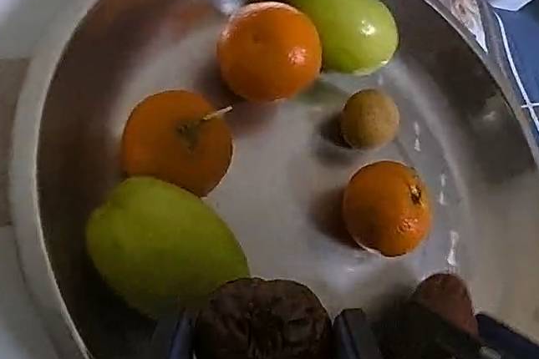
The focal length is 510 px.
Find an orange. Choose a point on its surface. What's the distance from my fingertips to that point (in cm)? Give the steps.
Where the fingertips would meet: pixel (254, 320), depth ≈ 13.1 cm
Orange: pixel (268, 49), depth ≈ 17.5 cm
Ahead = object depth − fingertip depth = 17.5 − 13.1 = 4.4 cm
Right of the fingertips ≈ 0.5 cm
Down from the fingertips ≈ -8.2 cm
Total distance = √(ahead² + right² + down²) = √(4.4² + 0.5² + (-8.2)²) = 9.3 cm
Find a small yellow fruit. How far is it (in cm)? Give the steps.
Location: (370, 121)
Edges: (369, 88), (369, 149)
Size in the image = 149 − 88 = 61 px
Physical size ≈ 2.4 cm
Distance from the camera = focal length × physical size ÷ size in the image = 510 × 2.4 ÷ 61 = 20.1 cm
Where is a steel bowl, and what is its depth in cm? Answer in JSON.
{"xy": [143, 30], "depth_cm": 17.7}
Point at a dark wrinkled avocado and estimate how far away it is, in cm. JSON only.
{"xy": [263, 336], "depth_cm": 11.0}
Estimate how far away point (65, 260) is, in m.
0.13
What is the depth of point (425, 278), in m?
0.20
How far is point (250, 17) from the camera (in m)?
0.18
